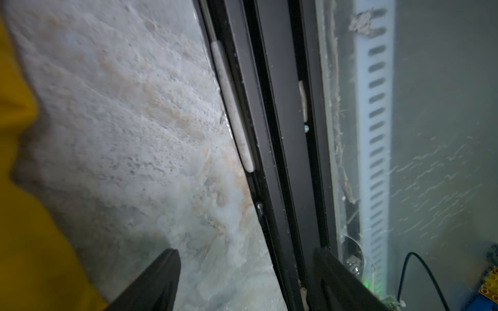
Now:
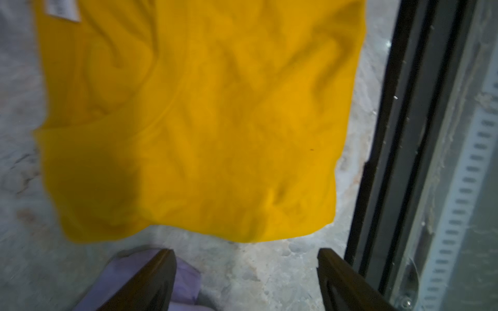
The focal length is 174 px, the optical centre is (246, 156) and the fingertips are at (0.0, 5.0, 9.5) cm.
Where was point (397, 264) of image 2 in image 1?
[334, 246]
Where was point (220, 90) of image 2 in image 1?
out of view
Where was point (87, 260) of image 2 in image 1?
out of view
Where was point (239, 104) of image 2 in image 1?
out of view
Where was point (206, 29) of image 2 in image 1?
out of view
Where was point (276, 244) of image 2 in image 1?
out of view
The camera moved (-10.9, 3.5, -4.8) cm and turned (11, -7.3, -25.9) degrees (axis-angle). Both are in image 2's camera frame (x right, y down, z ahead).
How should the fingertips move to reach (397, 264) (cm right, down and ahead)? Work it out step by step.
In image 1: (334, 246)
Lens distortion: small
Without the rotation = (334, 246) rotated by (-11, 7.3, 25.9) degrees = (311, 345)
Shift in x = 311 - 397 = -86 px
Pixels from centre = 311 - 246 = 65 px
Depth = (focal length · move right - pixels from centre · move ahead) / shift = (174 · (-10.9) - 65 · (-4.8)) / (-86) = (-1896.6 - (-312)) / (-86) = -1584.6 / (-86) = 18.4 cm
Right of the camera ≈ 16.0 cm
Down from the camera ≈ 10.7 cm
From the fingertips = (right, down, depth) - fingertips = (16.0, 10.7, 18.4) - (0.0, 5.0, 9.5) = (16.0, 5.7, 8.9) cm
Between the fingers? no
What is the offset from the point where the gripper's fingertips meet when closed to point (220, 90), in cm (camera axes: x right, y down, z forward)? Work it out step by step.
In image 1: out of view, so can't triangulate
Depth by eye ≈ 12.3 cm
Right of the camera ≈ -1.8 cm
Down from the camera ≈ -4.4 cm
From the fingertips = (right, down, depth) - fingertips = (-1.8, -4.4, 12.3) - (0.0, 5.0, 9.5) = (-1.8, -9.4, 2.8) cm
Between the fingers? no
